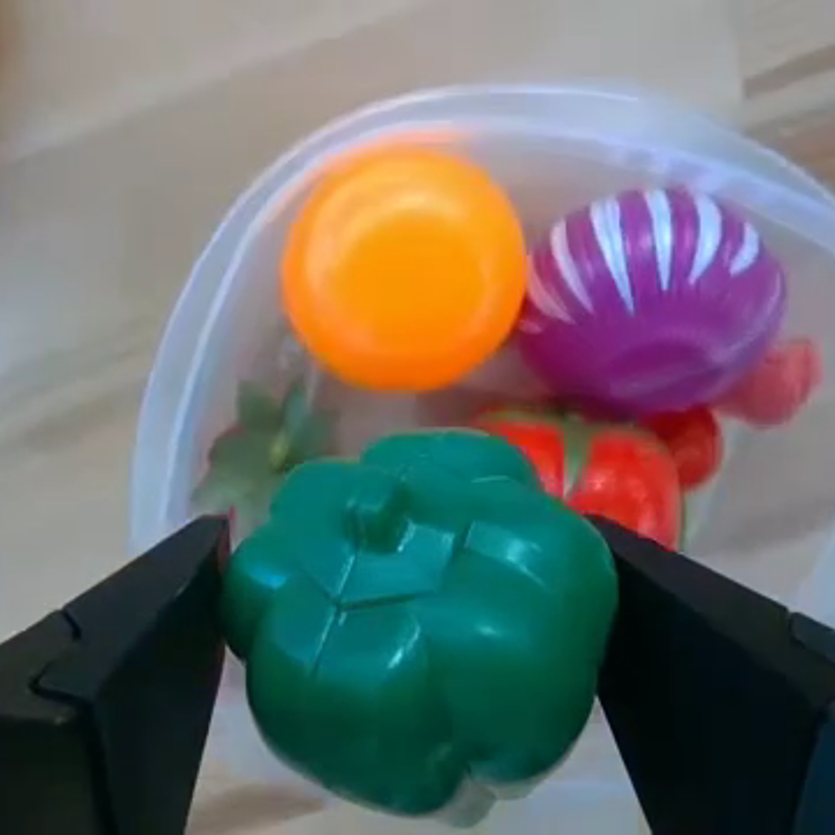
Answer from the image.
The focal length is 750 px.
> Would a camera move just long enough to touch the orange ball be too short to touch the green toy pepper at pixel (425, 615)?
No
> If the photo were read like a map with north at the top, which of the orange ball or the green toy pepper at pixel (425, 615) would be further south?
The green toy pepper
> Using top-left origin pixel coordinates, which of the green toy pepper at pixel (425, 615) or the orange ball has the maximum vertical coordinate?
The green toy pepper
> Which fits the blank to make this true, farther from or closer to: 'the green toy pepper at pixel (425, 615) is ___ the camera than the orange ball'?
Closer to
